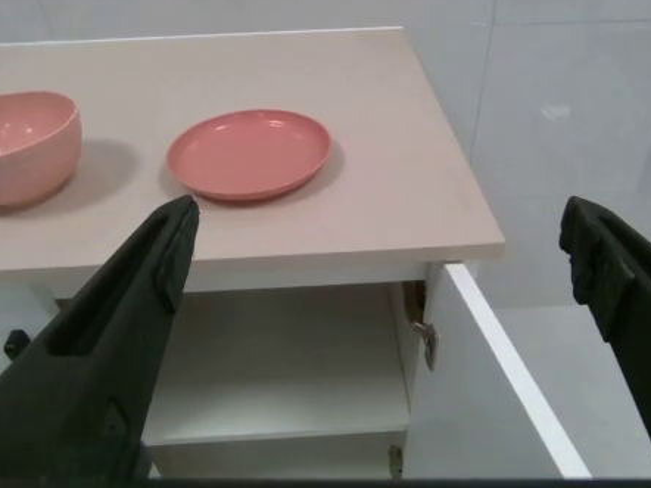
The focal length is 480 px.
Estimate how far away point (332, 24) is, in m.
0.85
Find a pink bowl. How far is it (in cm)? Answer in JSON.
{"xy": [13, 170], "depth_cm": 41.1}
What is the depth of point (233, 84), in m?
0.67
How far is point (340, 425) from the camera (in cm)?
65.8
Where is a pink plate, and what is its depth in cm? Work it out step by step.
Position in the image: (252, 154)
Edge pixels: (168, 154), (327, 154)
Size in the image = 327 - 168 = 159 px
Actual size ≈ 16.5 cm
Depth = focal length · actual size / size in the image = 480 · 16.5 / 159 = 49.8 cm
